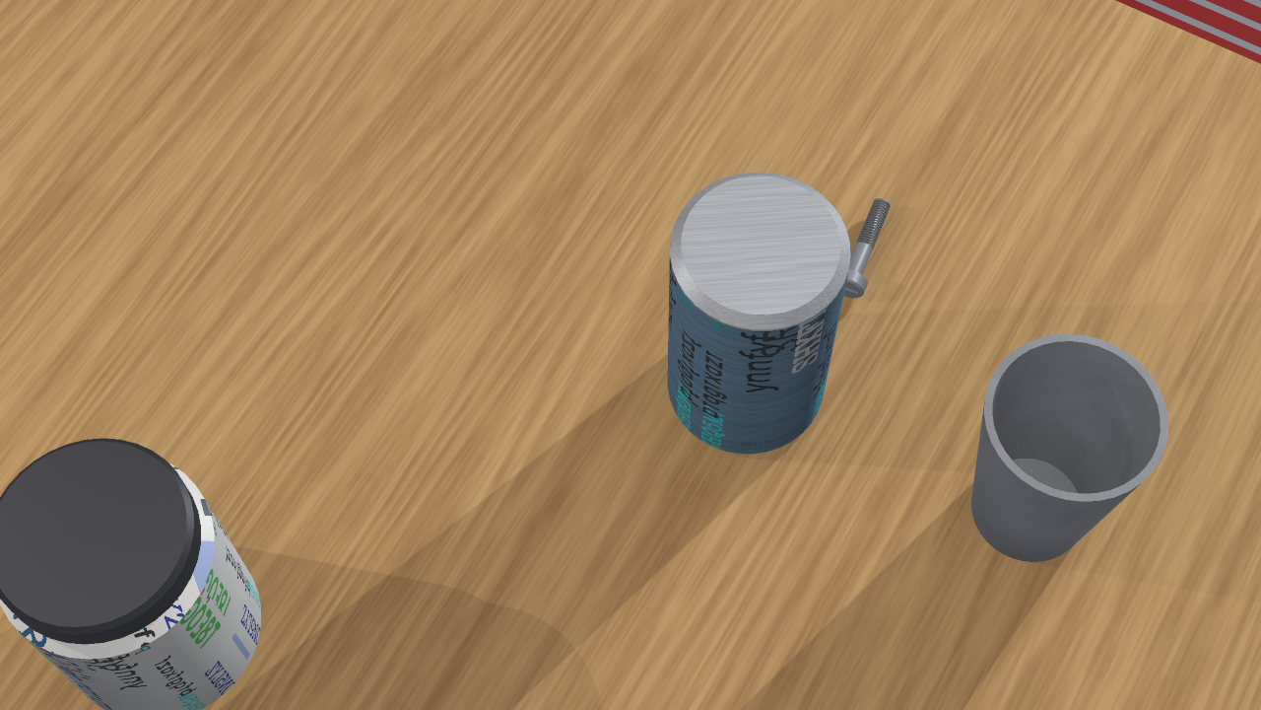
<question>20 inches: is the bolt located at [865, 248] farther than that from the camera? Write 1 for yes and 0 for no.</question>
<answer>1</answer>
<question>How far away from the viewer does the jar located at [125, 578] sit?</question>
<answer>approx. 24.1 inches</answer>
<question>Could you estimate how far the cup located at [1063, 442] is from the camera?</question>
<answer>approx. 28.5 inches</answer>
<question>what depth is the can located at [754, 310] at</question>
<answer>approx. 25.2 inches</answer>
